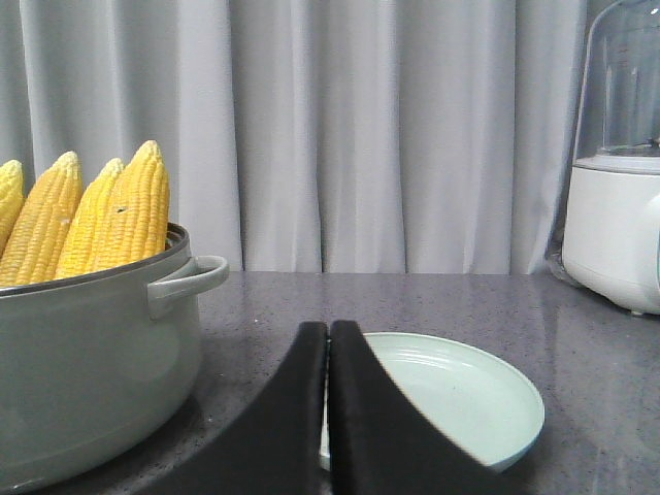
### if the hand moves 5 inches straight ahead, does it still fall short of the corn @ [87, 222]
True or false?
true

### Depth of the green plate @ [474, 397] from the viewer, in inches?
15.4

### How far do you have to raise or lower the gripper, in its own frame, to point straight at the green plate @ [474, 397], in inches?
down by 7.3

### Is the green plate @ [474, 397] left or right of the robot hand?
right

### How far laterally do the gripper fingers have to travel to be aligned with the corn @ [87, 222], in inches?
left by 7.6

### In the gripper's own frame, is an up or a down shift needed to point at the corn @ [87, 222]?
down

